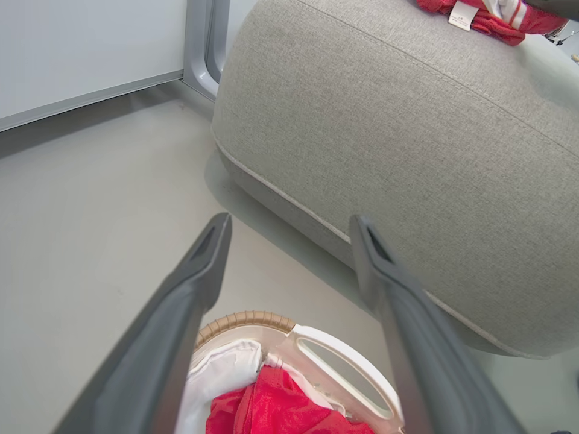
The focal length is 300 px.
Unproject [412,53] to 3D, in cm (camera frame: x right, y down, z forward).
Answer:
(11.7, -15.6, 27.4)

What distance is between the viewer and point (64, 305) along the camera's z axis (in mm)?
329

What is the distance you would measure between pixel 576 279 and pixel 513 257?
58mm

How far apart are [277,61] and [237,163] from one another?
14.9 centimetres

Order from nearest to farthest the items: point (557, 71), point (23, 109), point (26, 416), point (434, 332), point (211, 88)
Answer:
point (434, 332)
point (26, 416)
point (557, 71)
point (23, 109)
point (211, 88)

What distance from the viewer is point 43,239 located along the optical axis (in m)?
0.37

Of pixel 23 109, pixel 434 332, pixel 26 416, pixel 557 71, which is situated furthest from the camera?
pixel 23 109

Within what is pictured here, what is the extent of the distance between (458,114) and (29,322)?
0.49 m

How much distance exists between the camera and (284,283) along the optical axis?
1.465 feet

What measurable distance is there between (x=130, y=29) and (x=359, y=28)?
381 mm

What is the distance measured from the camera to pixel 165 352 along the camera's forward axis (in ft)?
0.20

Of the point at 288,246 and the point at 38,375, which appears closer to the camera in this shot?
the point at 38,375

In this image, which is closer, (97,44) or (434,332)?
(434,332)

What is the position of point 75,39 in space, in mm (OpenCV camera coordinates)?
(-302, -251, 386)

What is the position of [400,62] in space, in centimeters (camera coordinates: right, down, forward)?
(10.5, -14.6, 27.4)

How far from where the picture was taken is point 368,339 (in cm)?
43.3

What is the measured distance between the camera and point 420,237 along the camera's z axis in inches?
12.94

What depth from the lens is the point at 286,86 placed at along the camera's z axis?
31.5 cm

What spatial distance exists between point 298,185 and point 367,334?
245 mm

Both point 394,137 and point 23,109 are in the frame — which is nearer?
point 394,137

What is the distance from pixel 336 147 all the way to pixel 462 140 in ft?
0.39

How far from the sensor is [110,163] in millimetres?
477

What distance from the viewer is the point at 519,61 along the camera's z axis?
0.29 meters
